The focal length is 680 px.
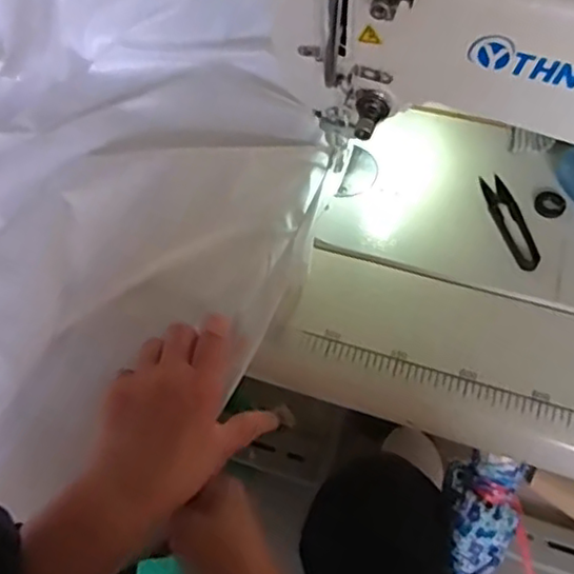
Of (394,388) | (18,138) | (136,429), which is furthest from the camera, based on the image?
(18,138)

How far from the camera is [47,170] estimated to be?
0.598m

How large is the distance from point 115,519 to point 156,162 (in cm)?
27.5

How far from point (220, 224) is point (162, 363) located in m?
0.136

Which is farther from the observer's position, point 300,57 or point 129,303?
point 129,303

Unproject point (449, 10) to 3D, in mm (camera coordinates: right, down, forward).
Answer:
(96, -164, 396)

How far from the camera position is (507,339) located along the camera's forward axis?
20.07 inches

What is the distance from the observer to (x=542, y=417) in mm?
489

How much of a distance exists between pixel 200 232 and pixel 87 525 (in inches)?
9.37

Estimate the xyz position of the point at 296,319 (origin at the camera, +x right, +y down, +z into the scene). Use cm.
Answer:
(0.7, 2.5, 52.7)

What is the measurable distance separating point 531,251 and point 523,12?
0.715 ft

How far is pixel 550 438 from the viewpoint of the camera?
19.08 inches

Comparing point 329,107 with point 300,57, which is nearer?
point 300,57

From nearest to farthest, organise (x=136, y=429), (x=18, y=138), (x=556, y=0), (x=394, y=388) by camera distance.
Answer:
1. (x=556, y=0)
2. (x=136, y=429)
3. (x=394, y=388)
4. (x=18, y=138)

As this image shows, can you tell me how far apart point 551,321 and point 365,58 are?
23.5 centimetres

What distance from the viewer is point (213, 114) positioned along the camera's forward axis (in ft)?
2.064

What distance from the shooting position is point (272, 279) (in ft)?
1.771

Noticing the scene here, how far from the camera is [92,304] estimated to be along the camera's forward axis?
52.8 cm

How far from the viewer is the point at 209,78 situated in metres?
0.617

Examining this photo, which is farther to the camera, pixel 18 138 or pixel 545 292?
pixel 18 138

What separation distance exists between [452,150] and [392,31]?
20.6 cm

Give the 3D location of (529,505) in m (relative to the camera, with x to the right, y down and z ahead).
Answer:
(0.405, 0.363, 1.175)

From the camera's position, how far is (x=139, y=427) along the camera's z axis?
1.426ft
